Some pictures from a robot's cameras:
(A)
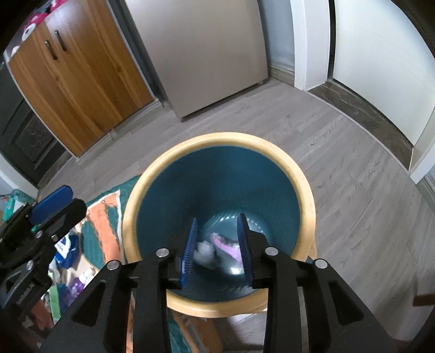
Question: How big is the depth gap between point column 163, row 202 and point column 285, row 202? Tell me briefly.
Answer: About 1.9 in.

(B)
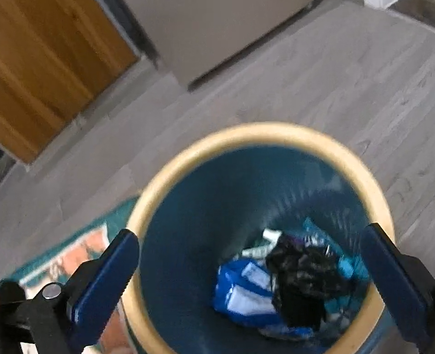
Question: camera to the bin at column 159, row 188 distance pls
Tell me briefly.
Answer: That's 12.0 in.

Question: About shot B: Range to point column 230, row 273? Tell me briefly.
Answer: 14.2 in, roughly.

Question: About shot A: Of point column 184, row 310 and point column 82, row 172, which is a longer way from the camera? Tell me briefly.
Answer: Point column 82, row 172 is more distant.

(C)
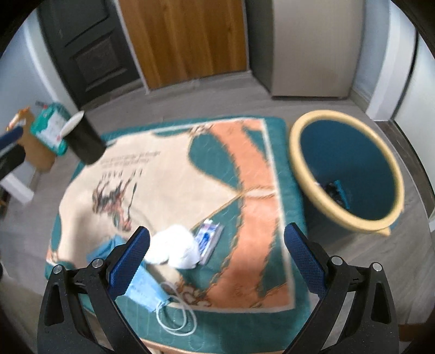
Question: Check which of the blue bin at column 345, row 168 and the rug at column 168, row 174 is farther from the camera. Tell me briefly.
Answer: My answer is the blue bin.

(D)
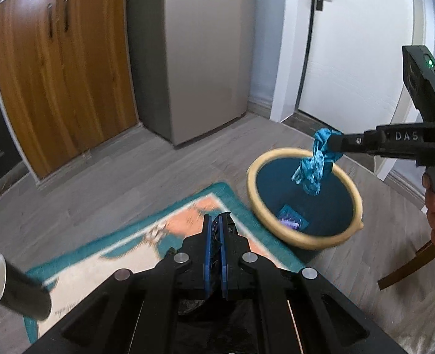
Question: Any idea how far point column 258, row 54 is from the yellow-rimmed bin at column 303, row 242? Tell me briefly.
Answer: Close to 42.2 in.

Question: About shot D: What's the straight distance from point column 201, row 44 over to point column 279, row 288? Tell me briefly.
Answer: About 32.0 in.

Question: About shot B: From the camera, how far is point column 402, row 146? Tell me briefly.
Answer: 18.2 in, roughly.

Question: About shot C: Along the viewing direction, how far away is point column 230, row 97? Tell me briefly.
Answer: Estimated at 31.5 in.

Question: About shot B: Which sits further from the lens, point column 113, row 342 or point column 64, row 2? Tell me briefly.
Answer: Point column 64, row 2, by depth.

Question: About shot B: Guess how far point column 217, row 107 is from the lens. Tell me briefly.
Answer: I'd say 28.6 in.

